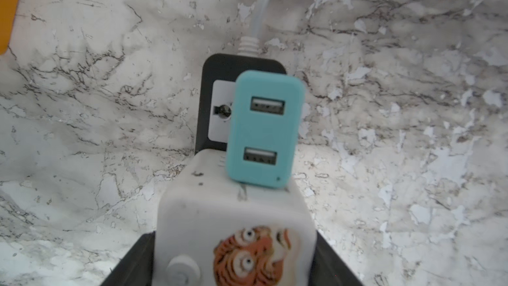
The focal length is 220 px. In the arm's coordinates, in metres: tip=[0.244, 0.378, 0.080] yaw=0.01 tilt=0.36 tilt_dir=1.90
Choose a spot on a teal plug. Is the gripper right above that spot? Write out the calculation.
Teal plug: pixel (269, 94)
Spot straight below the gripper: (223, 246)
Gap right in the image ≈ 0.017 m
Gap up in the image ≈ 0.061 m
Image right, in the arm's axes = (cos(yaw), sin(yaw)) = (cos(0.01), sin(0.01)) = (1.000, 0.010)
Image up, in the arm's axes = (-sin(yaw), cos(yaw)) = (-0.010, 1.000)
Move = gap right × image right + gap up × image up = 0.017 × (1.000, 0.010) + 0.061 × (-0.010, 1.000) = (0.016, 0.061) m
Target = tip + move = (0.244, 0.378) + (0.016, 0.061) = (0.260, 0.439) m
Distance to move = √(0.016² + 0.061²) = 0.063 m
Lined up (within 0.02 m)? 0.063 ≥ 0.02, so no
